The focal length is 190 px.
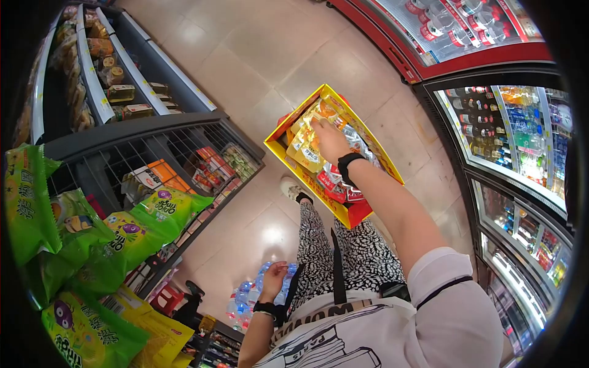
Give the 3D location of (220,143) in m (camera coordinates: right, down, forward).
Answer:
(-0.329, -0.181, 0.783)

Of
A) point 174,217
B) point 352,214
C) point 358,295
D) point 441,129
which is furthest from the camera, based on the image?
point 441,129

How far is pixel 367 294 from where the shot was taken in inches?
11.92

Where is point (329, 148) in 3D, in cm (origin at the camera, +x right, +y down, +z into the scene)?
(8.0, -8.2, 42.8)

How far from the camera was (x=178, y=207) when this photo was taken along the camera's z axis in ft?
0.92

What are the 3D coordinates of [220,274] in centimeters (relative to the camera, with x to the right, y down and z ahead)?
(-67.4, 83.1, 149.7)

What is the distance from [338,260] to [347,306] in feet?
0.51

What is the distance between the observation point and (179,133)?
0.54 metres

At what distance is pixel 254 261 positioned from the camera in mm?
1413

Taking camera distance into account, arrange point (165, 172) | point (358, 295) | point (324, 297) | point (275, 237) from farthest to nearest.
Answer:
1. point (275, 237)
2. point (165, 172)
3. point (324, 297)
4. point (358, 295)

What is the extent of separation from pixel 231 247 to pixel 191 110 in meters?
1.02

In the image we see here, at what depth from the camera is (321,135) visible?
44.9 cm

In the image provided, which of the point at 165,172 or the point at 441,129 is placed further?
the point at 441,129

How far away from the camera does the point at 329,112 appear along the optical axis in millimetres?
528

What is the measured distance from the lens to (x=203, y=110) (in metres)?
0.86

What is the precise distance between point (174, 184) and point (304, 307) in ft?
1.37

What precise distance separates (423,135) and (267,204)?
1114 mm

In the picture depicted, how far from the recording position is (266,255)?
4.511ft

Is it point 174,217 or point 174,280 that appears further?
point 174,280

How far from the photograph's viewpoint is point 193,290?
1578 mm

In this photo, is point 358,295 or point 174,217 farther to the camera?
point 358,295

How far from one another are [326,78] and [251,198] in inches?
33.98

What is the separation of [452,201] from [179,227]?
1616 millimetres
